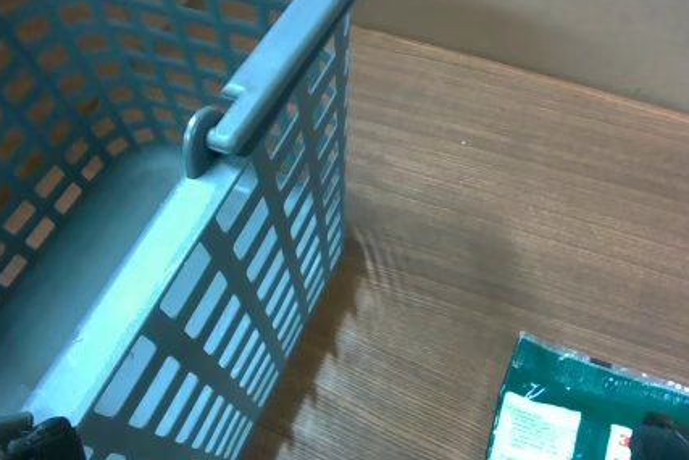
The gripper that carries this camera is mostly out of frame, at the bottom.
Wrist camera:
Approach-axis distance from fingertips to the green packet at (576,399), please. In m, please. ~0.215 meters
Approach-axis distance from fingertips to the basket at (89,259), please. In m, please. ~0.306 meters
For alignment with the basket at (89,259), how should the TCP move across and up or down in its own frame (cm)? left: 21.6 centimeters, down: 11.0 centimeters
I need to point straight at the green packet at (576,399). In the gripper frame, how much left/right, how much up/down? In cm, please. right: 15.3 centimeters, down: 17.5 centimeters
